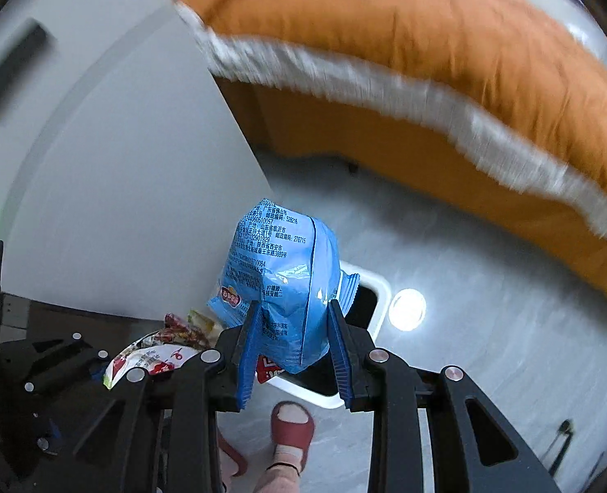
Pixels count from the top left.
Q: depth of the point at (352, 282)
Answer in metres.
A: 0.143
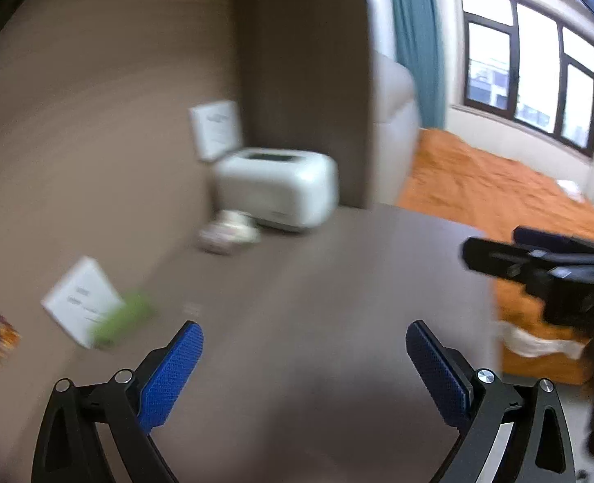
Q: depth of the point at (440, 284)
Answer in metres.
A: 0.260
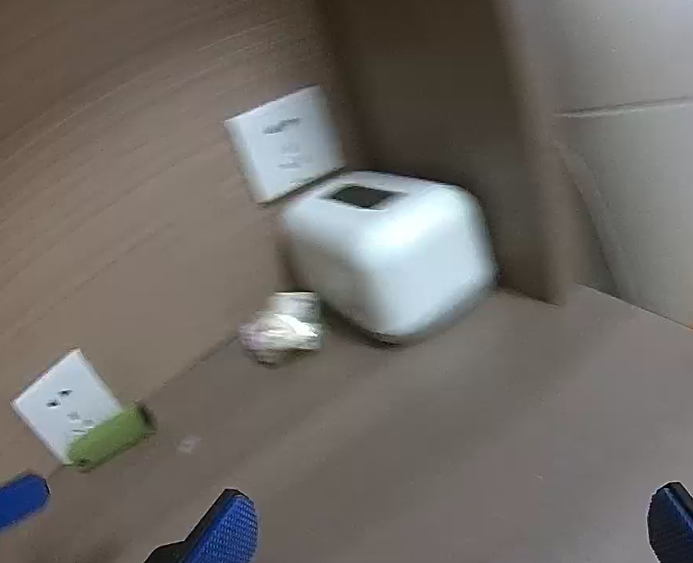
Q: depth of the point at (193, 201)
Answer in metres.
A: 0.416
